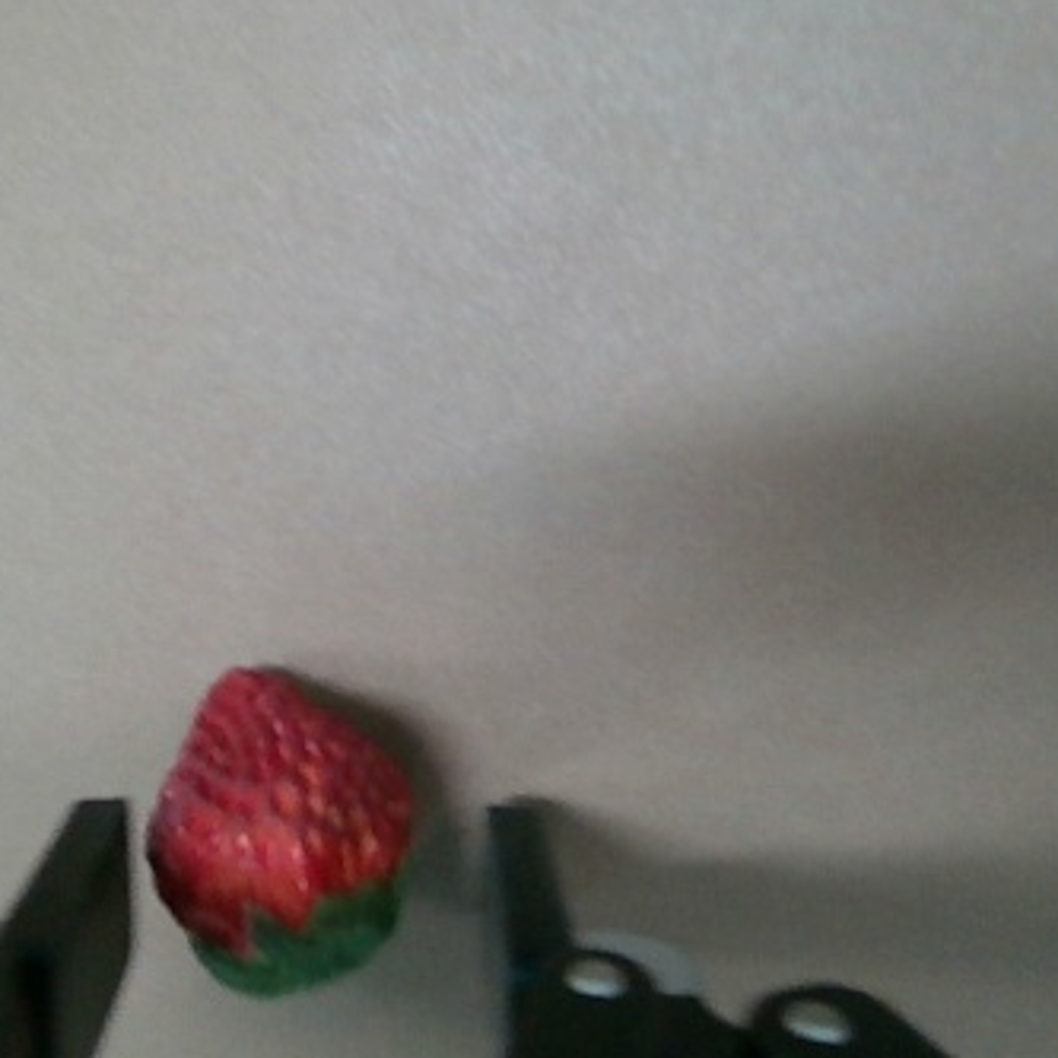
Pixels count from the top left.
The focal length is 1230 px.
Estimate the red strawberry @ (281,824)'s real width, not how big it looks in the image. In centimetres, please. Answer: 3.3 cm
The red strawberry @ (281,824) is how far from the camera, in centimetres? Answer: 14.8 cm
